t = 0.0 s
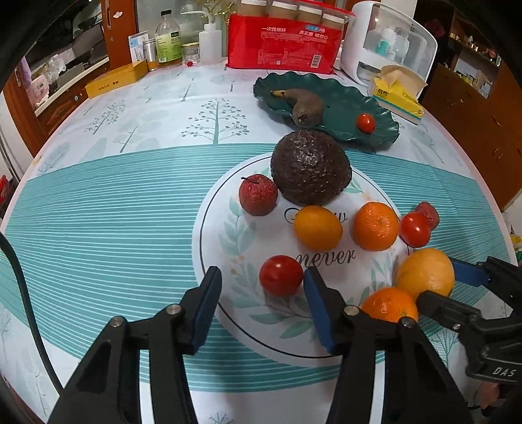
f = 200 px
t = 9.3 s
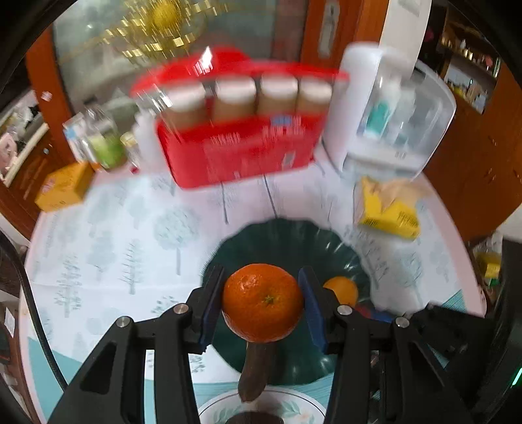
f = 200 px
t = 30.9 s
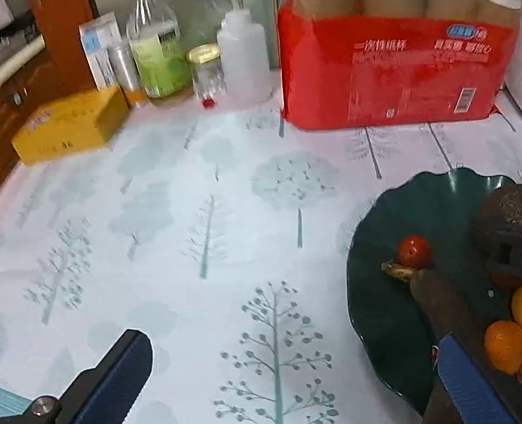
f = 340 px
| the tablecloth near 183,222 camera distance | 323 mm. |
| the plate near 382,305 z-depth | 226 mm. |
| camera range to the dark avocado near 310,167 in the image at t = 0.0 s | 133 mm. |
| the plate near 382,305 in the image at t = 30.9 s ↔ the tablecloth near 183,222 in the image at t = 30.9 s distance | 196 mm. |
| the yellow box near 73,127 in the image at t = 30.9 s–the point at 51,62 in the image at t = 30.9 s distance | 1358 mm. |
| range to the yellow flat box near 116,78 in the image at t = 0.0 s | 327 mm. |
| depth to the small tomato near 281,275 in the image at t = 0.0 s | 116 mm. |
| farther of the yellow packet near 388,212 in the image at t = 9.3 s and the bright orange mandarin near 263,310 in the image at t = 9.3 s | The yellow packet. |
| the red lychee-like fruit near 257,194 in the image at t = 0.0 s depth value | 146 mm. |
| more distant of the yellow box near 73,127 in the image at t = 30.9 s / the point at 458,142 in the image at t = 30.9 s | The yellow box near 73,127 in the image at t = 30.9 s. |
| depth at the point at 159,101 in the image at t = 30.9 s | 478 mm. |
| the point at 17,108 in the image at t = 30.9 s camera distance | 1155 mm. |
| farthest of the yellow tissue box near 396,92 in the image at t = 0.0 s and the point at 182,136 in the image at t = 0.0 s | The yellow tissue box near 396,92 in the image at t = 0.0 s. |
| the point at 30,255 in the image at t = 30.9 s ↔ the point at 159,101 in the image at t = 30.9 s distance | 282 mm. |
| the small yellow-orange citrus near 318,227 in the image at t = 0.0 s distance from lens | 132 mm. |
